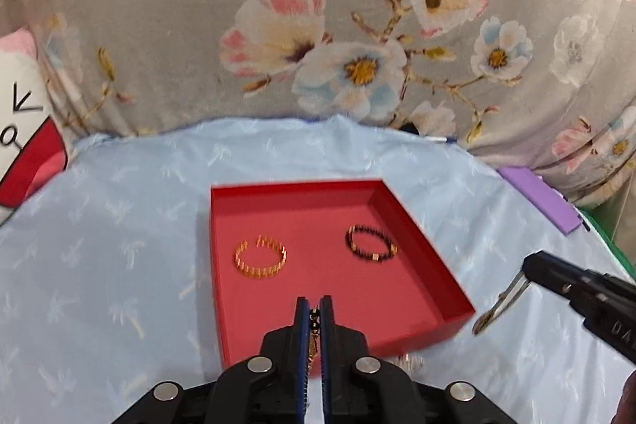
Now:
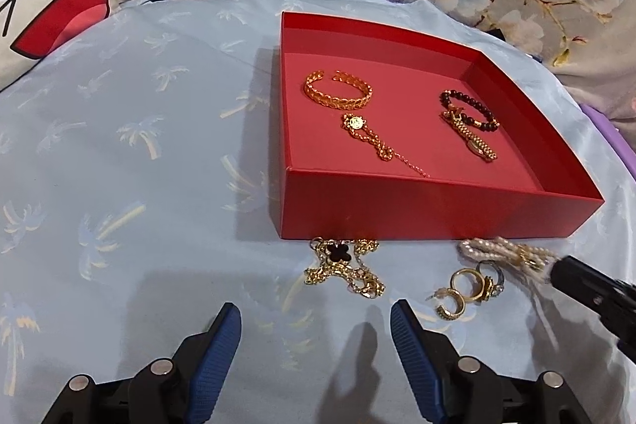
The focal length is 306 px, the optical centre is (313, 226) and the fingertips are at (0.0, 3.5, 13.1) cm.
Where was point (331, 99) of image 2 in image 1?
[255, 269]
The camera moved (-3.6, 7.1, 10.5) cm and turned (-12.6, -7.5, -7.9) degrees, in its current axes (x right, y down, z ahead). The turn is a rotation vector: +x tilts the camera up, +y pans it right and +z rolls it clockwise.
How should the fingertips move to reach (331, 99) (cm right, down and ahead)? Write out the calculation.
Match in image 1: (255, 269)
Lens distortion: too large to triangulate
Depth by eye ≈ 22.8 cm
Right of the camera ≈ 1.4 cm
Down from the camera ≈ -10.1 cm
Offset = (right, down, depth) - fingertips = (1.4, -10.1, 22.8) - (0.0, 3.5, 13.1) = (1.4, -13.6, 9.7) cm
Between the fingers? no
